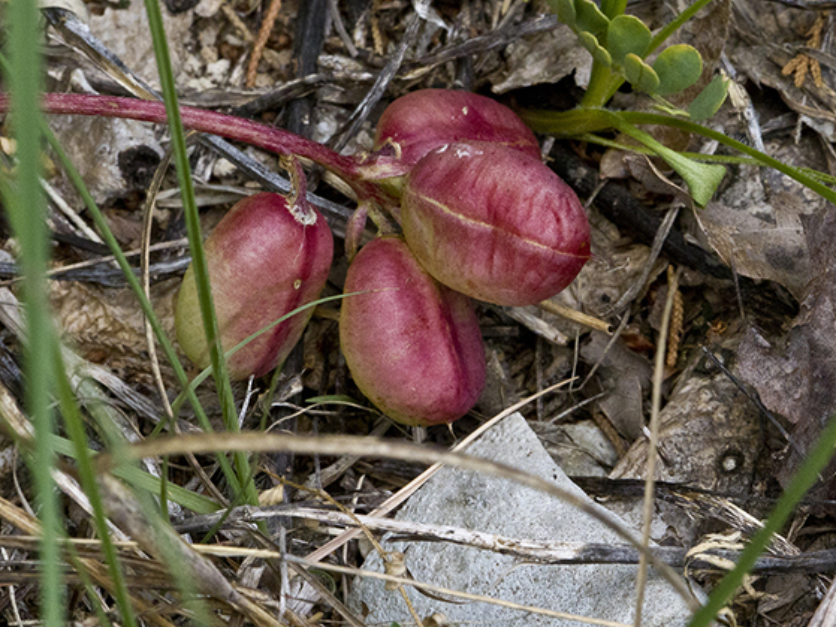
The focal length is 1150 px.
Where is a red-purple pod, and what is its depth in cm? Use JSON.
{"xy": [410, 337], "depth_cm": 12.5}
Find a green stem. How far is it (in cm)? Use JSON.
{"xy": [628, 117], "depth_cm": 13.2}
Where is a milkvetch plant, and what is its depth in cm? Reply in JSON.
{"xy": [428, 270], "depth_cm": 12.8}
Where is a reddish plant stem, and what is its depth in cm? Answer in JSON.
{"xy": [195, 123], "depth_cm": 12.6}
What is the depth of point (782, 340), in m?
0.134
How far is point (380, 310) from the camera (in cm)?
12.5
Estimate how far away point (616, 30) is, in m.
0.122
